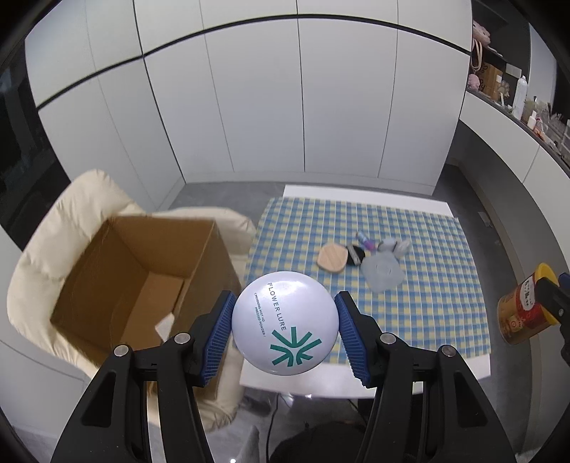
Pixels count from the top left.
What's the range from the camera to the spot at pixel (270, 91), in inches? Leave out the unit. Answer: 37.3
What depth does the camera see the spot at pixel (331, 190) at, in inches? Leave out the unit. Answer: 24.9
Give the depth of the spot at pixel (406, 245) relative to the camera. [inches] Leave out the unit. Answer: 17.9
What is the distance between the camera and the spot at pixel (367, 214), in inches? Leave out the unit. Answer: 22.2
